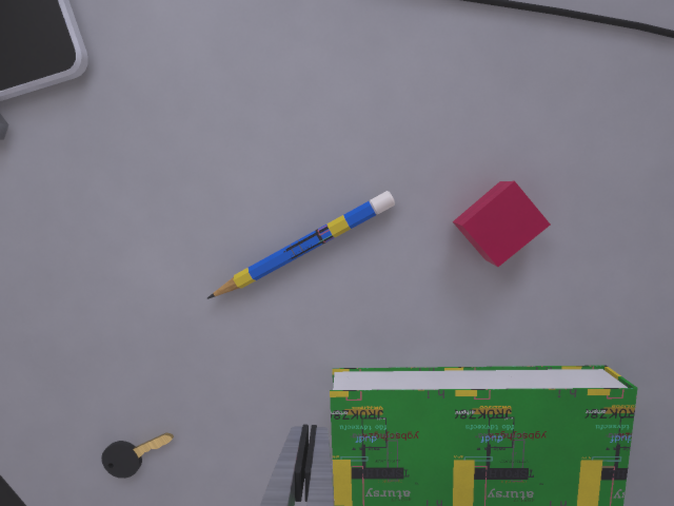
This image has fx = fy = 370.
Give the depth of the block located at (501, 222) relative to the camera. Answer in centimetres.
about 19.3 cm

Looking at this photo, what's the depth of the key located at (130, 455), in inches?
about 9.7 in

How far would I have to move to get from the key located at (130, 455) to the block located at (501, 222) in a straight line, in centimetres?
about 27.7 cm

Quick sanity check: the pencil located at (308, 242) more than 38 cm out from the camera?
no

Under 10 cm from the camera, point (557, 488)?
no

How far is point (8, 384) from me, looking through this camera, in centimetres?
about 24.5 cm

